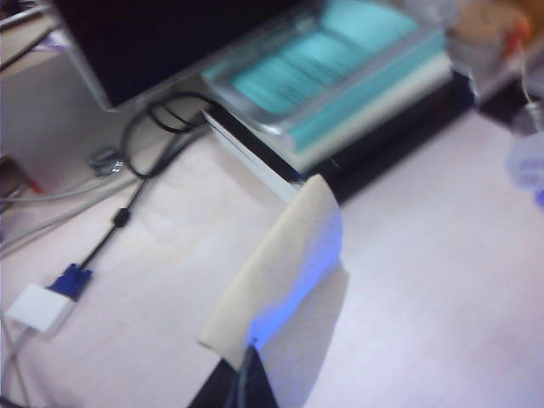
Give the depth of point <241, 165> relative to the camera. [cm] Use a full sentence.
From where the picture was taken, point <241, 165> is about 52.3 centimetres away.

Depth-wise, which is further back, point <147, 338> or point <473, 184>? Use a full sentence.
Between point <147, 338> and point <473, 184>, the one lying at greater depth is point <473, 184>.

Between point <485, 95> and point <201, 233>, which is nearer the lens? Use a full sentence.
Between point <201, 233> and point <485, 95>, the one that comes first in depth is point <201, 233>.

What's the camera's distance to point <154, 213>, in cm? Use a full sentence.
From the viewpoint of this photo, point <154, 213> is 48.7 centimetres away.

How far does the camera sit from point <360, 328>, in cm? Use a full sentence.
Point <360, 328> appears at a camera distance of 36.4 centimetres.

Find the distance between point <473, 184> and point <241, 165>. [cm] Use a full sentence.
Taking depth into account, point <473, 184> and point <241, 165> are 28.7 centimetres apart.

